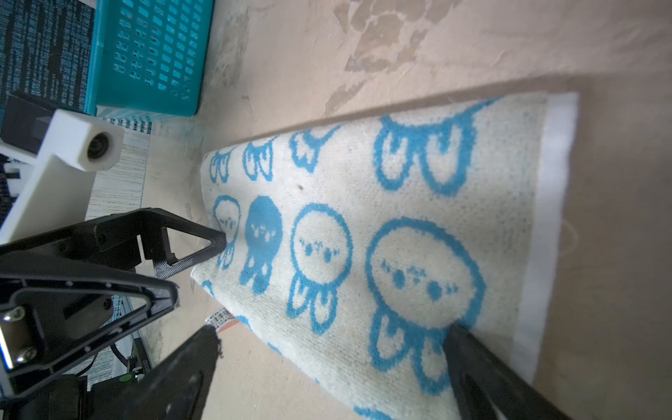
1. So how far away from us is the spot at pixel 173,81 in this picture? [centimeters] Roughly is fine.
Approximately 30 centimetres.
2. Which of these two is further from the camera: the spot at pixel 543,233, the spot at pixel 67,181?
The spot at pixel 67,181.
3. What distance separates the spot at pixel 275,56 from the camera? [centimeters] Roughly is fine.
Approximately 21 centimetres.
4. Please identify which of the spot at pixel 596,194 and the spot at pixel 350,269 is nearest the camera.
The spot at pixel 596,194.
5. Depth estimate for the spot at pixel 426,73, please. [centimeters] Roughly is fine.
Approximately 12 centimetres.
